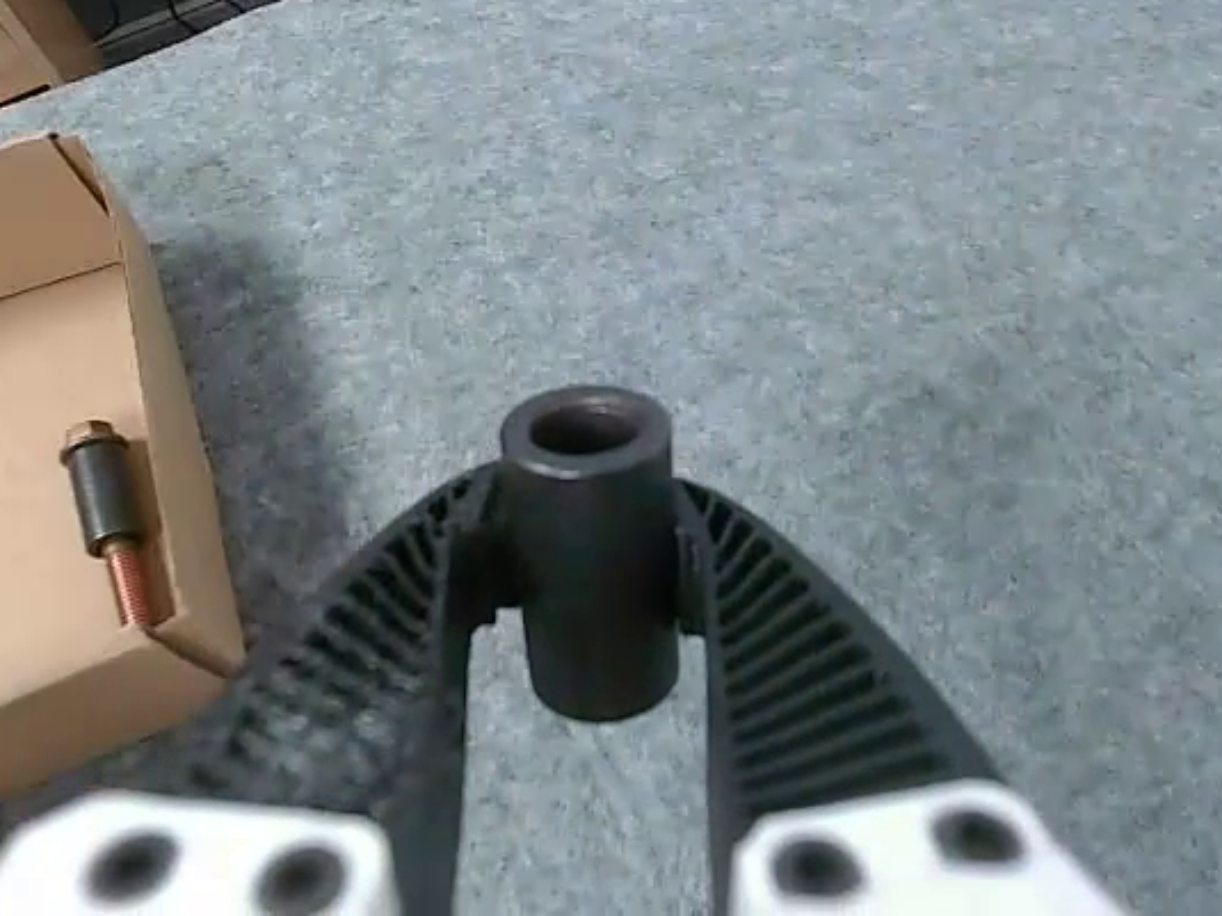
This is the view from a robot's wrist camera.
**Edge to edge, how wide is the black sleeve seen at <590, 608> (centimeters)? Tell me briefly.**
2.0 cm, roughly.

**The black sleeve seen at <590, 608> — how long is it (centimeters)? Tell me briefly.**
About 4.3 cm, I think.

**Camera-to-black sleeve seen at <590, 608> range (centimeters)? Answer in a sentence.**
It's roughly 12.5 cm from the lens.

